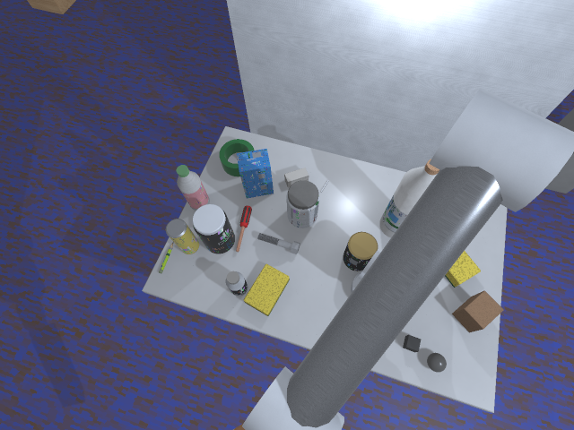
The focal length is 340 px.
Input: i need the depth for the ball at pixel (437,362)
Write numbers in words.
Output: eighty centimetres
Input: Please report the distance between the lens and the can at pixel (360,251). Write numbers in words.
Output: eighty-five centimetres
Input: what depth is the spot at pixel (214,212) at
Write numbers in words.
Output: eighty-five centimetres
Input: More than 37 centimetres between the camera and the box at pixel (477,312)? Answer yes or no.
Output: yes
Input: How far is the jar at pixel (213,228) from where the picture was taken? Write numbers in words.
Output: eighty-four centimetres
